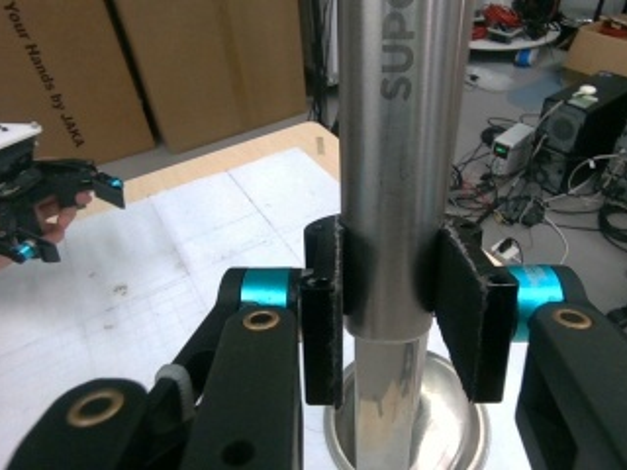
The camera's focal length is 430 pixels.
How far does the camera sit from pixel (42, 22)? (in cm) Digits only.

162

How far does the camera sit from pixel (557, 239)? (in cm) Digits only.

144

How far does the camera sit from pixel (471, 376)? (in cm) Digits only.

8

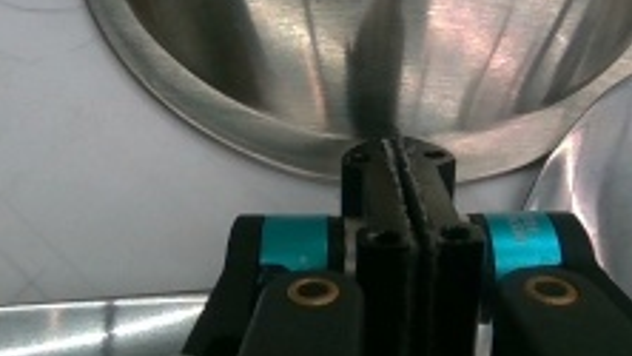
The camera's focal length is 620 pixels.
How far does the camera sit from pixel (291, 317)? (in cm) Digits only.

6

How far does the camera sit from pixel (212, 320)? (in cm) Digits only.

7

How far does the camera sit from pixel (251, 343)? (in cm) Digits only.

6

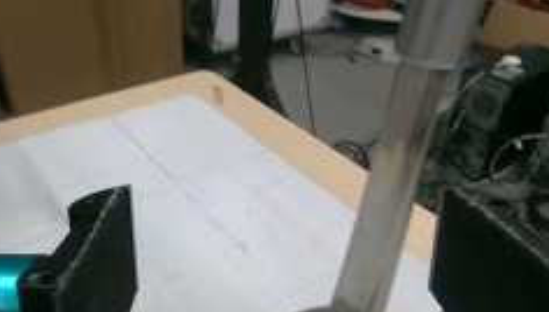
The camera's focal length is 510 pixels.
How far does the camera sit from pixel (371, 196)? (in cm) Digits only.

27

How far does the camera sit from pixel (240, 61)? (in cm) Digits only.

153

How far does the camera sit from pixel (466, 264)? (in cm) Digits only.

9

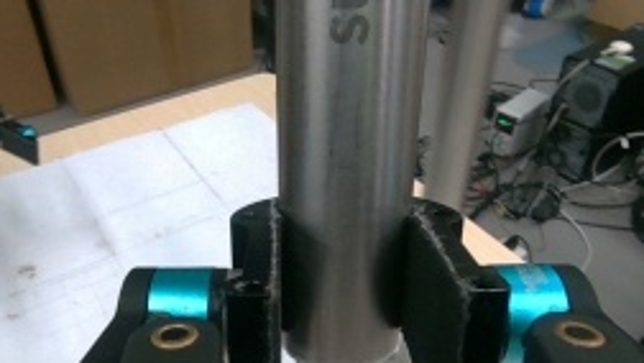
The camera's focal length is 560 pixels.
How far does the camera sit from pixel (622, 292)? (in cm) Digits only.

140

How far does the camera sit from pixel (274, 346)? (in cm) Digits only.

8

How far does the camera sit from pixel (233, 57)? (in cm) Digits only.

226

